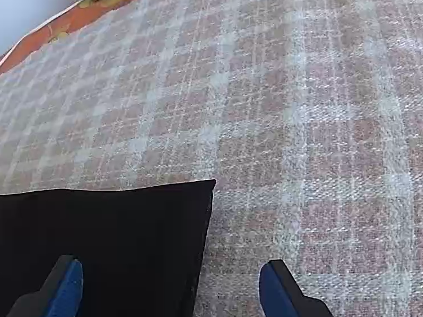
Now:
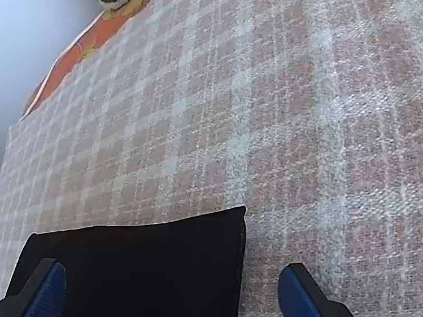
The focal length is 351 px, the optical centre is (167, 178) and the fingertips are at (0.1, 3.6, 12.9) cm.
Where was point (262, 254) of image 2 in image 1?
[225, 224]
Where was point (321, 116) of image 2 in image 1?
[289, 118]
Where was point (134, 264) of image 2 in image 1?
[98, 226]
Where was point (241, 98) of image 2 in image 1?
[217, 95]
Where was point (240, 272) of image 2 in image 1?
[204, 239]
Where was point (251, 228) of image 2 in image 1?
[216, 202]
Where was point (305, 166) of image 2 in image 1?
[270, 155]
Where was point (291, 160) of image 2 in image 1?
[258, 149]
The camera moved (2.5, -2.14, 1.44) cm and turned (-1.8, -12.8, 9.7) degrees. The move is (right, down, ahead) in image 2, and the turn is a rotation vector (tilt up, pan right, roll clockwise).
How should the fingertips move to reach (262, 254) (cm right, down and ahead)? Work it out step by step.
Same point in image 1: (225, 224)
Lens distortion: small
Without the rotation = (225, 224) rotated by (1.8, 12.8, -9.7) degrees = (316, 198)
Parallax in y = 198 - 254 = -56 px
Pixels from centre = 198 - 178 = 20 px
Depth = (focal length × move down - pixels from centre × move ahead) / parallax = (351 × (-2.14) - 20 × 1.44) / (-56) = (-751.14 - 28.8) / (-56) = -779.94 / (-56) = 13.9 cm
Right of the camera ≈ 3.9 cm
Down from the camera ≈ 3.2 cm
Offset = (right, down, depth) - fingertips = (3.9, 3.2, 13.9) - (0.1, 3.6, 12.9) = (3.8, -0.4, 1.0) cm
Is that point where the fingertips would close? maybe
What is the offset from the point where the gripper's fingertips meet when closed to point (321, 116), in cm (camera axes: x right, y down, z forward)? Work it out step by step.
Same point in image 1: (289, 118)
Lens distortion: too large to triangulate
Depth by eye ≈ 12.9 cm
Right of the camera ≈ 6.1 cm
Down from the camera ≈ -2.5 cm
Offset = (right, down, depth) - fingertips = (6.1, -2.5, 12.9) - (0.1, 3.6, 12.9) = (6.0, -6.1, 0.0) cm
Is that point where the fingertips would close? no
